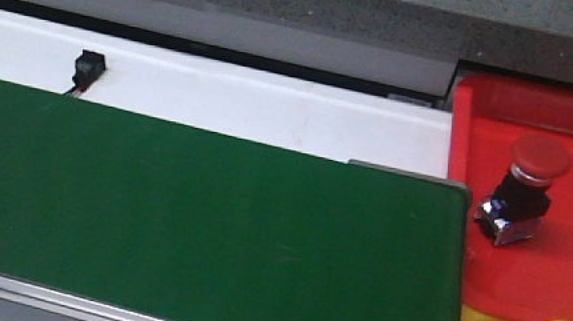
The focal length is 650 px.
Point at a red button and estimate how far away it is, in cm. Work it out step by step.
Location: (541, 156)
Opposite edges: (513, 157), (571, 157)
Apparent span = 571 - 513 = 58 px
Physical span ≈ 3.6 cm
Distance from the camera = focal length × physical span / apparent span = 650 × 3.6 / 58 = 40.3 cm
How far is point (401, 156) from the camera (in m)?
0.532
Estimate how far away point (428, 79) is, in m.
0.567
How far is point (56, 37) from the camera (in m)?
0.603
